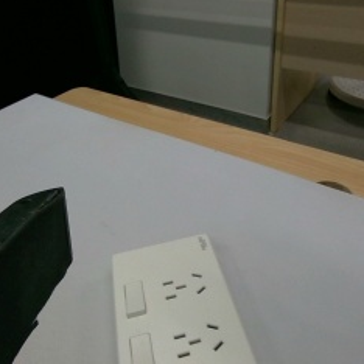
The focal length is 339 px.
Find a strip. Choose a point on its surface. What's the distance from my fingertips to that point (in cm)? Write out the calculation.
Where the fingertips would meet: pixel (222, 196), depth ≈ 11.2 cm
Strip: pixel (181, 310), depth ≈ 24.2 cm
Forward = object depth − fingertip depth = 24.2 − 11.2 = 13.0 cm
Right of the fingertips ≈ -1.9 cm
Down from the fingertips ≈ 8.9 cm
Distance = √(forward² + right² + down²) = √(13.0² + (-1.9)² + 8.9²) = 15.9 cm
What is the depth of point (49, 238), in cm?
8.2
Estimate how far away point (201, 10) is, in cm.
151.1
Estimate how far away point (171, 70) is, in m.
1.751
